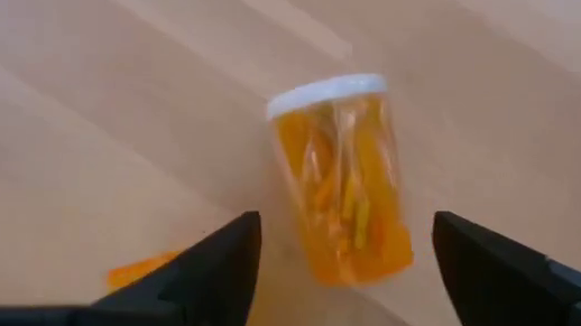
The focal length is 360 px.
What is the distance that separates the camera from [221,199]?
6.08 inches

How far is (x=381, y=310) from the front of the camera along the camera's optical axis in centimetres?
15.3

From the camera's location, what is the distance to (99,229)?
0.492 feet

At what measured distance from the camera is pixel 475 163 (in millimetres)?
164

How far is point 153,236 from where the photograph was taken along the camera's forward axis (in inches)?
5.94

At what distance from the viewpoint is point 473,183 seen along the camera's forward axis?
0.534 ft

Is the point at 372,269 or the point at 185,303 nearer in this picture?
the point at 185,303

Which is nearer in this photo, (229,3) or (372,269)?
(372,269)

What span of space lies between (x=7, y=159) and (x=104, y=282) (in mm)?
63

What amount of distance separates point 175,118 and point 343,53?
0.081 m

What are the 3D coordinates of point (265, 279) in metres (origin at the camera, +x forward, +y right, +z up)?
(0.152, -0.010, -0.049)

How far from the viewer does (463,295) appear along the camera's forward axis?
85 millimetres

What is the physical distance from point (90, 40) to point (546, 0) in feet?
0.723

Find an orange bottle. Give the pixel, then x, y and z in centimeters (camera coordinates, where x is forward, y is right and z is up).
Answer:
(340, 175), at (12.3, 1.7, -0.4)

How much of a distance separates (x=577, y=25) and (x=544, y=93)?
0.143 ft

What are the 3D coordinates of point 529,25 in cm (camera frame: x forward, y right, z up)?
(17.5, 12.2, 7.0)

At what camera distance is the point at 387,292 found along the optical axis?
15.4 centimetres

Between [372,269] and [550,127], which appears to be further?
[550,127]
